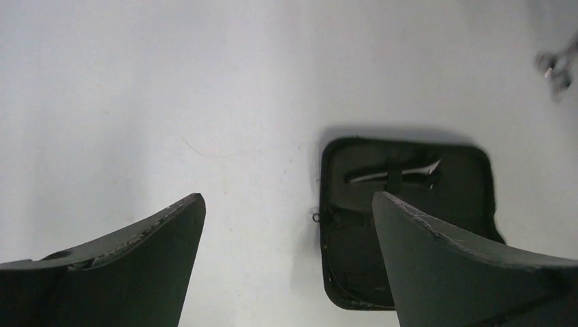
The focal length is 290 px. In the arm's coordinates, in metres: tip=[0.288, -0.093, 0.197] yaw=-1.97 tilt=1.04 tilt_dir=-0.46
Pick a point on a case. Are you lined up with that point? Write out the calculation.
Case: at (436, 175)
Where the gripper would land, going straight down: (275, 207)
Gap right in the picture: about 0.192 m
Gap up in the picture: about 0.036 m
Picture right, in the arm's axes = (cos(yaw), sin(yaw)) = (cos(-1.97), sin(-1.97)) = (-0.389, -0.921)
Picture up, in the arm's axes = (-sin(yaw), cos(yaw)) = (0.921, -0.389)
Move = gap right * picture right + gap up * picture up = 0.192 * (-0.389, -0.921) + 0.036 * (0.921, -0.389) = (-0.042, -0.191) m
New position = tip + move = (0.288, -0.093) + (-0.042, -0.191) = (0.246, -0.284) m
Length of the move = sqrt((-0.042)^2 + (-0.191)^2) = 0.196 m
Lined up (within 0.02 m)? 0.196 >= 0.02, so no
